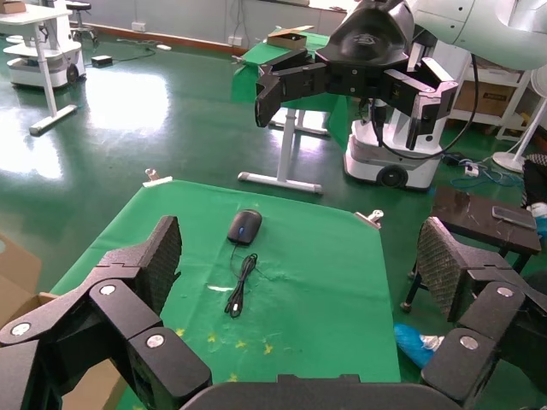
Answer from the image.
the spot at pixel column 48, row 315 depth estimate ... 10 centimeters
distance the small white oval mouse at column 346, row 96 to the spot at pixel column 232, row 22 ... Not in frame
viewer distance to the spot at pixel column 124, row 254 ... 13 centimeters
